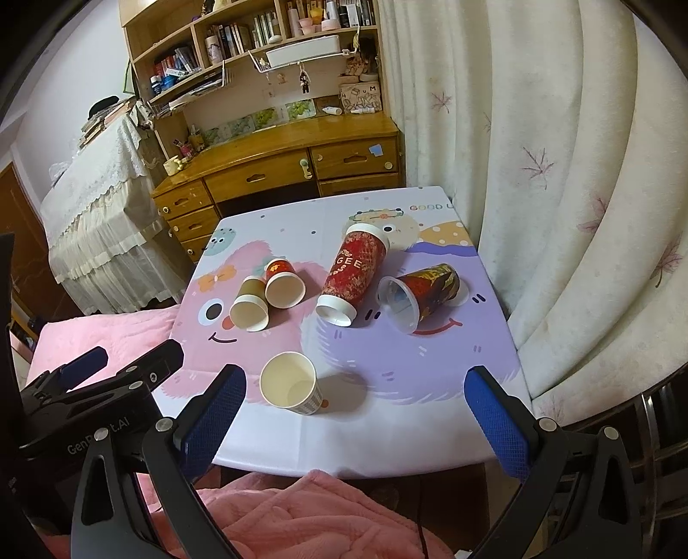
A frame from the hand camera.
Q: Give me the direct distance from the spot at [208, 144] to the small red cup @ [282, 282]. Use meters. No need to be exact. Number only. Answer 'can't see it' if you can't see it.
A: 1.56
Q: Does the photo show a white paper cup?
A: Yes.
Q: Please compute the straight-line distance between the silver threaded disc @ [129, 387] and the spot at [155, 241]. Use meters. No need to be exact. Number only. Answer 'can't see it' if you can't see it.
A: can't see it
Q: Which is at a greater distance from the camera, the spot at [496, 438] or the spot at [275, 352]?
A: spot at [275, 352]
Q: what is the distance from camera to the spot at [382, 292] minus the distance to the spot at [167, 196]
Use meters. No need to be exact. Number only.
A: -0.58
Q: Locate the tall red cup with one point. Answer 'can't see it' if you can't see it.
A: [355, 275]
